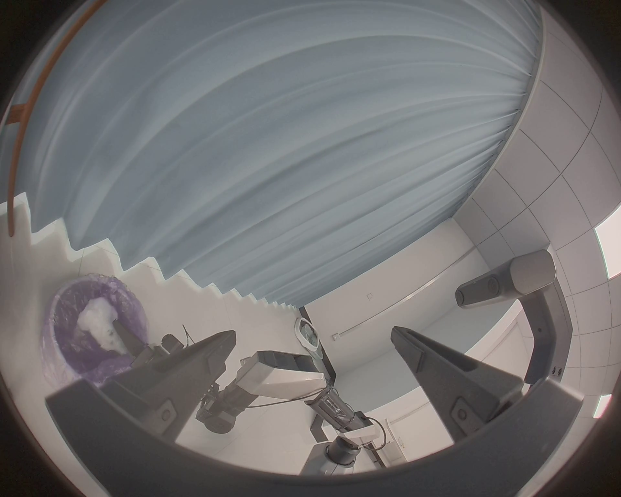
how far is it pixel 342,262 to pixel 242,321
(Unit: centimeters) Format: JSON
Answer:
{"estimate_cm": 87}
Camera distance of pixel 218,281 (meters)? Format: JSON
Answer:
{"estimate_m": 0.83}
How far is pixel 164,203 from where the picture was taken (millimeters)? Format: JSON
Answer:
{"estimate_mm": 362}
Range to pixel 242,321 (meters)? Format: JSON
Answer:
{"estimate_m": 0.99}
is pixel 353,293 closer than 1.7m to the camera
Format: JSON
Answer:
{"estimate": false}
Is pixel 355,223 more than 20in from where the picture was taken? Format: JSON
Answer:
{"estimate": true}
